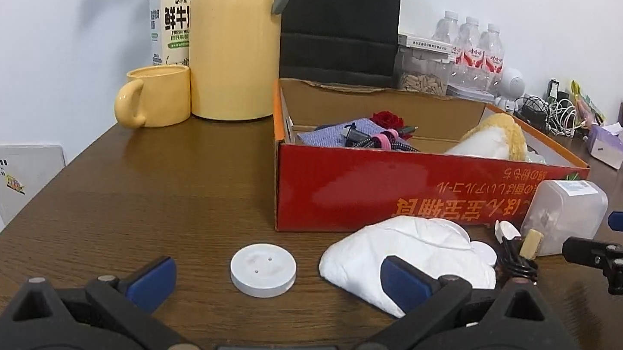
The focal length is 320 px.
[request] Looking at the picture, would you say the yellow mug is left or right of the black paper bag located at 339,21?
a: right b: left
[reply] b
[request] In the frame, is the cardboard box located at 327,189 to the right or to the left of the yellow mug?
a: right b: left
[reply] a
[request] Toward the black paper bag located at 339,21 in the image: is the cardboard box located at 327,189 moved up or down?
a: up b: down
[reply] a
